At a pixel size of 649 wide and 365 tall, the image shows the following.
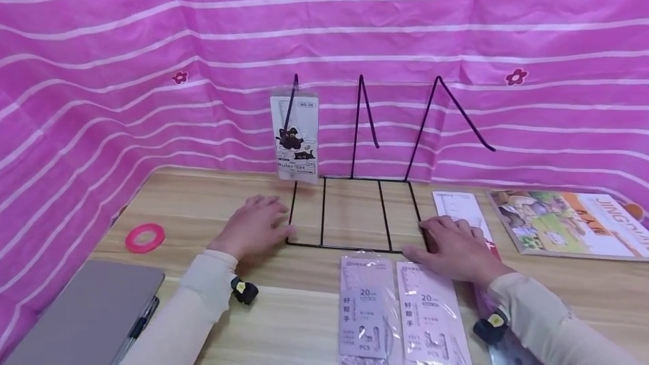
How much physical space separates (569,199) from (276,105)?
623 millimetres

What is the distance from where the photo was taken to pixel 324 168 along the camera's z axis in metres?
0.730

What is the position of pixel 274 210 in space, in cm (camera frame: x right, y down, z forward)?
(-9.1, 5.5, 56.6)

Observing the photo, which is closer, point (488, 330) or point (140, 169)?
point (488, 330)

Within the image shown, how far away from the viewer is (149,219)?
681mm

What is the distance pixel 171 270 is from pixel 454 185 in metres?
0.600

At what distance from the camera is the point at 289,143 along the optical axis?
0.572 meters

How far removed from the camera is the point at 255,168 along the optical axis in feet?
2.367

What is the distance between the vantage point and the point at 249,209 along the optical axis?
53.6 cm

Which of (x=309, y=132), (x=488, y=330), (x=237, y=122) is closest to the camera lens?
(x=488, y=330)

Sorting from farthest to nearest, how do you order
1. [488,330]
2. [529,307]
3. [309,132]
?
[309,132] → [488,330] → [529,307]

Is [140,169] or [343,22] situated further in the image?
[140,169]

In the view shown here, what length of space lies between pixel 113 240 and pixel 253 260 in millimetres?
267

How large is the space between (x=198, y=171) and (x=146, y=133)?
0.538 feet

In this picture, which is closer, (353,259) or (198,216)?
(353,259)

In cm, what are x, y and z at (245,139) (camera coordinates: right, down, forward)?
(-17.3, -10.4, 67.5)

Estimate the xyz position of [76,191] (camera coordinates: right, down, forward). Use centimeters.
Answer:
(-42.1, 1.8, 49.8)

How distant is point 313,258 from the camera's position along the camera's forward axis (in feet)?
1.871

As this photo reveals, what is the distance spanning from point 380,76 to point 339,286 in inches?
15.64

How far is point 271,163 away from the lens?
712 mm

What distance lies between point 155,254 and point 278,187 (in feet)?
0.946

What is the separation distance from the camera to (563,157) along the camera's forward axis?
2.316 ft

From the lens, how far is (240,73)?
524 millimetres
